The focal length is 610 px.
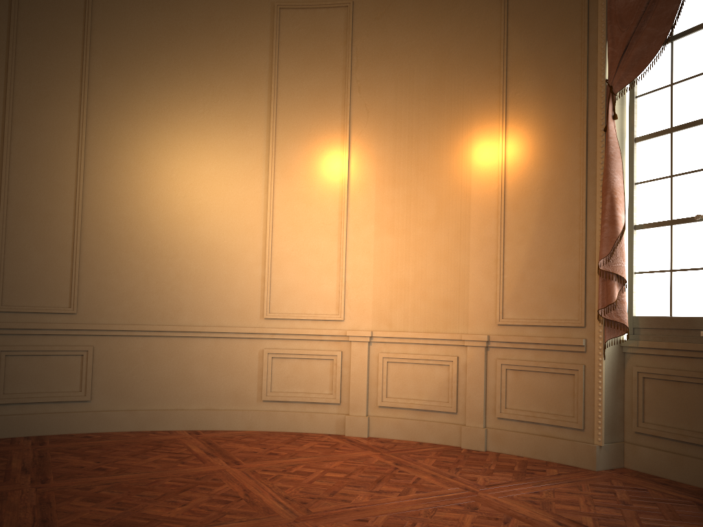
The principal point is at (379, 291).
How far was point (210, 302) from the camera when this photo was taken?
529 cm

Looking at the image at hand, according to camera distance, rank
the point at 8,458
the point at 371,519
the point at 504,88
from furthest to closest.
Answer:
the point at 504,88 → the point at 8,458 → the point at 371,519

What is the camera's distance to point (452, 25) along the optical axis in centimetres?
505

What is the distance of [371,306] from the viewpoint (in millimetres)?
5182

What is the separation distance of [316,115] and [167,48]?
55.3 inches

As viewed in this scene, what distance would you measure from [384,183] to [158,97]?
82.6 inches

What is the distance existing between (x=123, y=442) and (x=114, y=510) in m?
1.70

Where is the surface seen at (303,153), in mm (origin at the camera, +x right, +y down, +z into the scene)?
(-669, -1220, 5370)

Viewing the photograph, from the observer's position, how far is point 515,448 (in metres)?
4.53

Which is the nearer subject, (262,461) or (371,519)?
(371,519)

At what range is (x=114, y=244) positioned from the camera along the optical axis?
16.7 feet

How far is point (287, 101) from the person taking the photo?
540cm

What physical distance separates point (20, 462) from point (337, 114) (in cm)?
358

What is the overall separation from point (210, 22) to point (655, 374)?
4.64 m

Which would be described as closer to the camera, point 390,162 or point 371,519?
point 371,519

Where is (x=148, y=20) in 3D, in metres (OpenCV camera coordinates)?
(-2.00, -2.35, 5.26)

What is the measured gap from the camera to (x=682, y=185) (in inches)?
157

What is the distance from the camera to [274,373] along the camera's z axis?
529 cm

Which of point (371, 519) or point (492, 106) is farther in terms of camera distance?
point (492, 106)

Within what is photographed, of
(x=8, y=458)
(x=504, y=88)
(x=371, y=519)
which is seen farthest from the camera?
(x=504, y=88)

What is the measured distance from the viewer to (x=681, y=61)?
159 inches

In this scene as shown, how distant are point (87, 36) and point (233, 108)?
1285 millimetres

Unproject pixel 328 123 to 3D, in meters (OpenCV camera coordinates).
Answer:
(-0.45, -1.48, 5.36)
